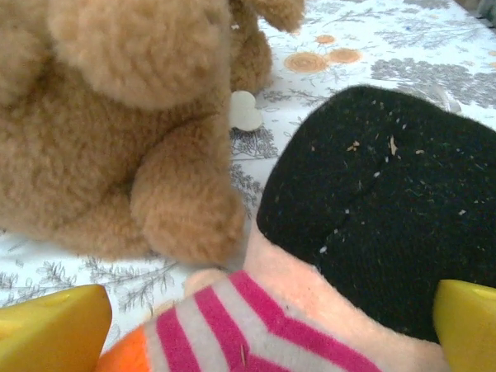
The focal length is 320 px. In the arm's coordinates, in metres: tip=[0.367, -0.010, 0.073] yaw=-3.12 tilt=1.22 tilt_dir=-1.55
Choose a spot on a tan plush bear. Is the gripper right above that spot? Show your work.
Tan plush bear: at (116, 91)
Where the gripper would land: (272, 360)
Error right in the image ≈ -0.043 m
Error up in the image ≈ 0.044 m
Image right, in the arm's axes = (cos(yaw), sin(yaw)) = (cos(-3.12), sin(-3.12)) = (-1.000, -0.022)
Image up, in the arm's axes = (-sin(yaw), cos(yaw)) = (0.022, -1.000)
Move = error right · image right + error up · image up = -0.043 · (-1.000, -0.022) + 0.044 · (0.022, -1.000) = (0.044, -0.043) m
New position = tip + move = (0.367, -0.010) + (0.044, -0.043) = (0.411, -0.053) m
Distance to move = √(0.044² + (-0.043)²) = 0.062 m
Lined up (within 0.02 m)? 0.062 ≥ 0.02, so no
